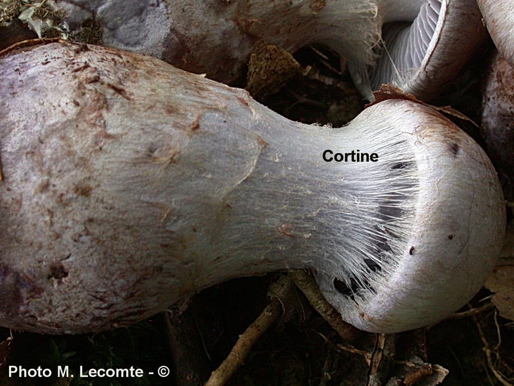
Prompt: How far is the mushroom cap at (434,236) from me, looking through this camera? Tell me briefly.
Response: It's roughly 130 mm from the lens.

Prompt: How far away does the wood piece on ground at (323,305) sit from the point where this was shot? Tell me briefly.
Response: 157 mm or so.

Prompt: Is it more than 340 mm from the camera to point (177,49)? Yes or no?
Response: No

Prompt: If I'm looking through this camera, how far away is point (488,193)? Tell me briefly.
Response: Roughly 136 mm from the viewpoint.

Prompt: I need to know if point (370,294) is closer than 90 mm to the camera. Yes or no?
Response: No

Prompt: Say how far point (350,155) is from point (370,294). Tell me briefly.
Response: 26 mm

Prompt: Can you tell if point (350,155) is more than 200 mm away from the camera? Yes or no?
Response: No

